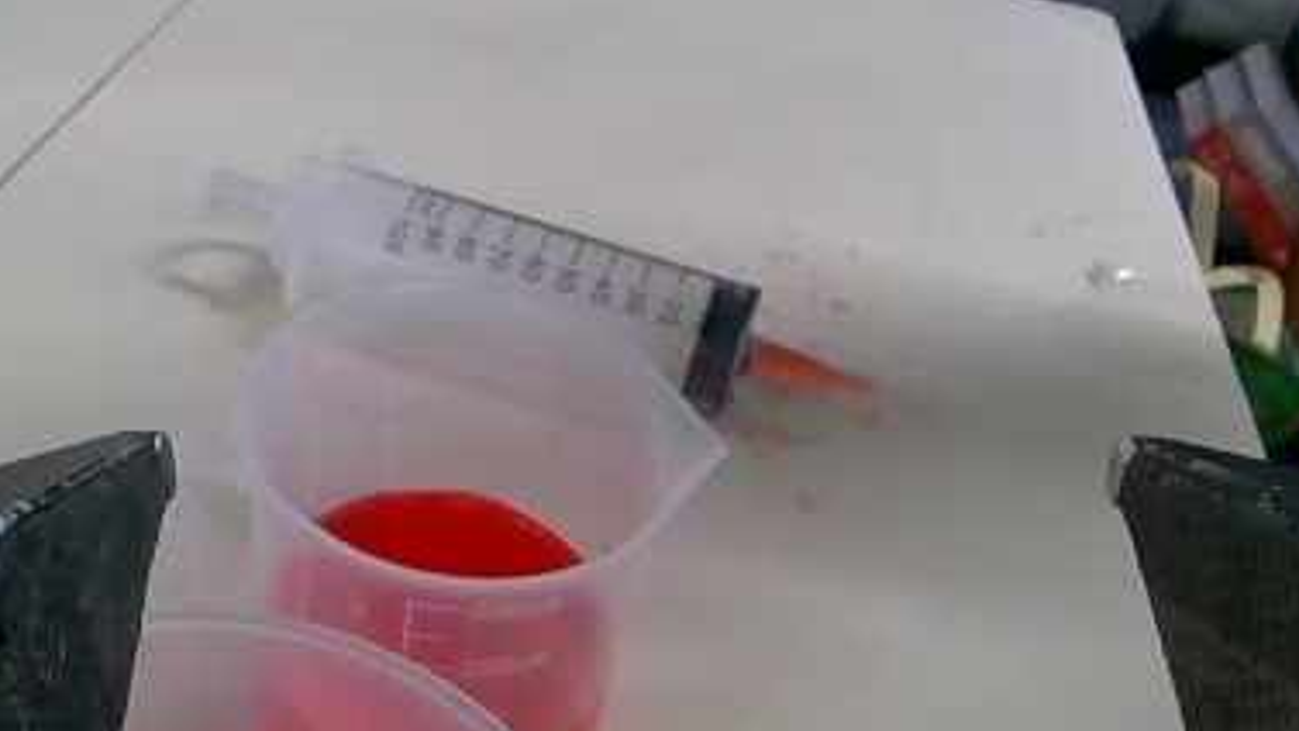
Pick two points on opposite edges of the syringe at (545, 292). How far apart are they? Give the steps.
Physical size: about 18.7 cm
Edge pixels: (212, 205), (835, 369)
Apparent size = sqrt((835 - 212)^2 + (369 - 205)^2) = 644 px
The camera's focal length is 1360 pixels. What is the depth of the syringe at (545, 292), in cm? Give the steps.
Depth = focal length * physical size / apparent size = 1360 * 18.7 / 644 = 39.5 cm
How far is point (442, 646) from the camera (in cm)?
21.7
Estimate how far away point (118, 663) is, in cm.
9.0
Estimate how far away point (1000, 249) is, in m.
0.457
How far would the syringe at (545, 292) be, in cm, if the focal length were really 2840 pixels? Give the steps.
Depth = focal length * physical size / apparent size = 2840 * 18.7 / 644 = 82.5 cm
